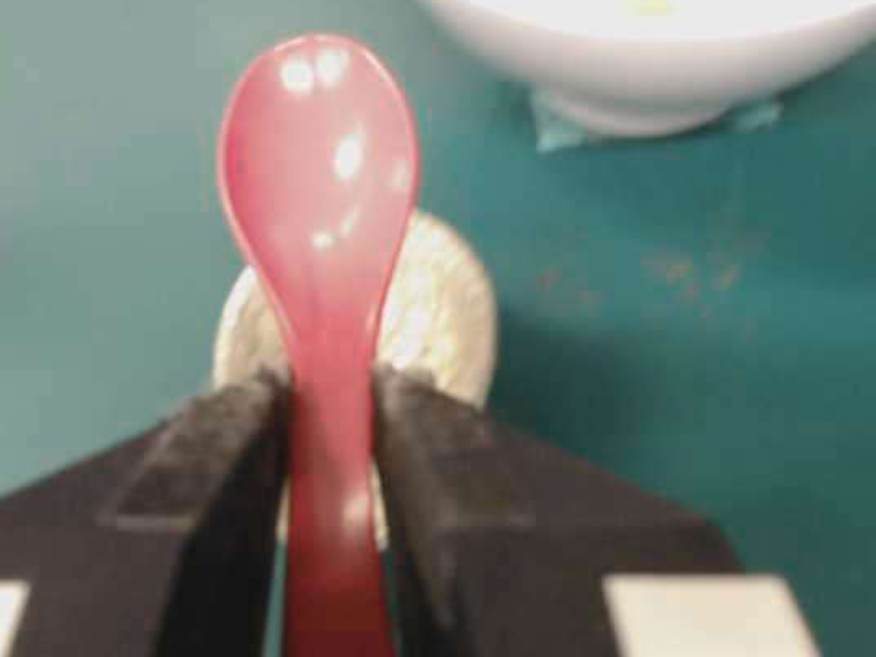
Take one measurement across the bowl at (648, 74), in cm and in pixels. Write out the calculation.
Actual size ≈ 8.9 cm
Edges: (473, 52), (858, 52)
Size in pixels = 858 - 473 = 385 px
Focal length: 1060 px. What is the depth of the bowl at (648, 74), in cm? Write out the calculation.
Depth = focal length × actual size / size in pixels = 1060 × 8.9 / 385 = 24.5 cm
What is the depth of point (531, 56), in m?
0.243
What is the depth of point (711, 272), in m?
0.272
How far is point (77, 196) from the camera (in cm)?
31.6
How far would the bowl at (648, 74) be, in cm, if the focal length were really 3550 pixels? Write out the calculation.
Depth = focal length × actual size / size in pixels = 3550 × 8.9 / 385 = 82.1 cm
